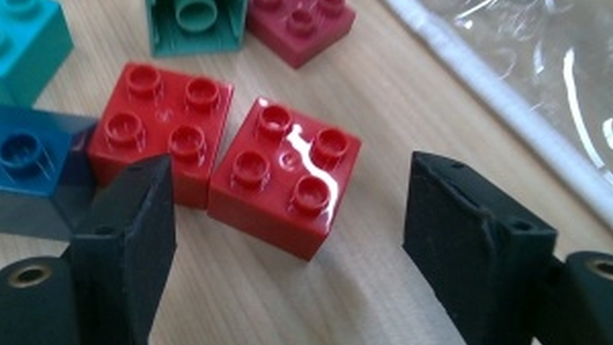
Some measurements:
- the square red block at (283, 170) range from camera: 11.4 centimeters
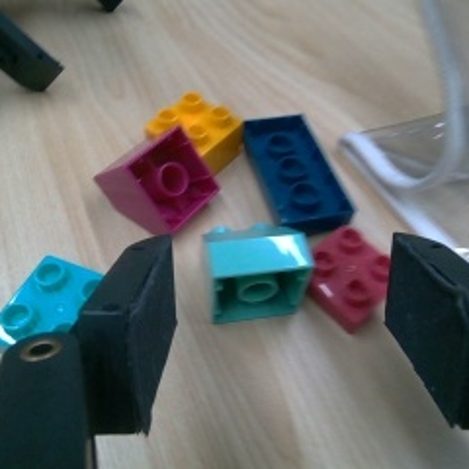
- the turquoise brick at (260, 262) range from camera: 13.1 centimeters
